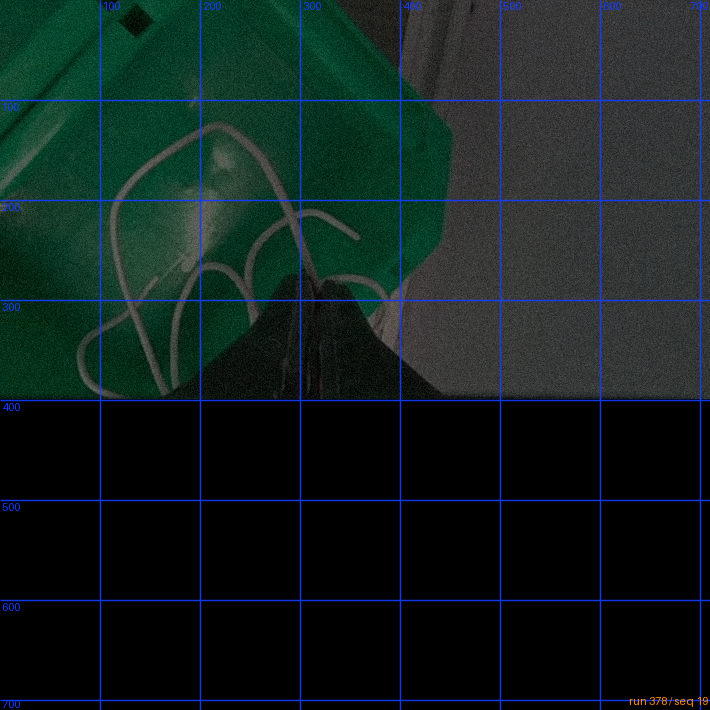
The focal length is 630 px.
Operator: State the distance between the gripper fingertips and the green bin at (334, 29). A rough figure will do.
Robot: 0.11 m
